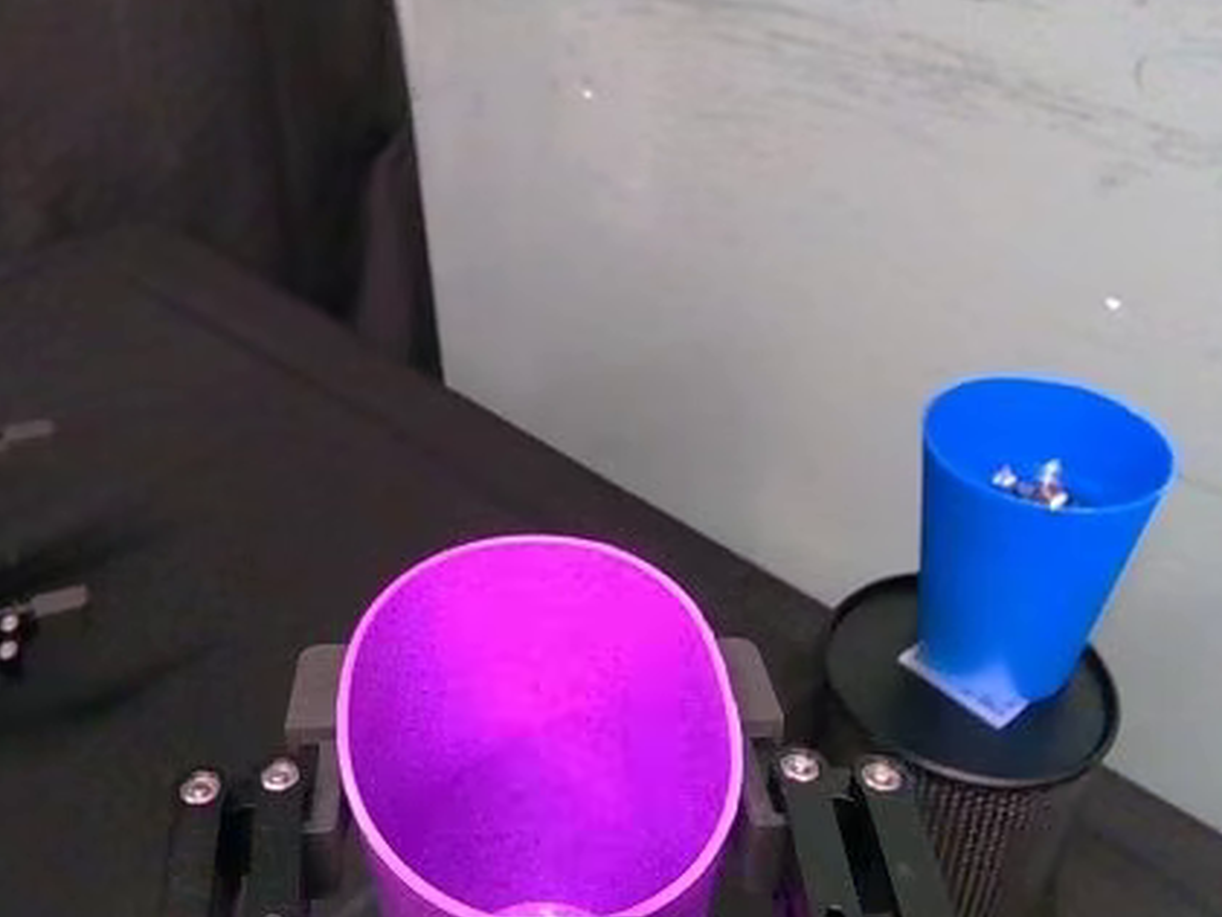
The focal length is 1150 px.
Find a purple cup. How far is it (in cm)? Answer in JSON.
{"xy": [541, 738], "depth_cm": 17.0}
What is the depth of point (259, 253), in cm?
98.2
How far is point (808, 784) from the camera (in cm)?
14.0
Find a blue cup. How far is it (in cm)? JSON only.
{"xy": [1017, 573], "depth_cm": 30.3}
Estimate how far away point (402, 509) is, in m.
0.58
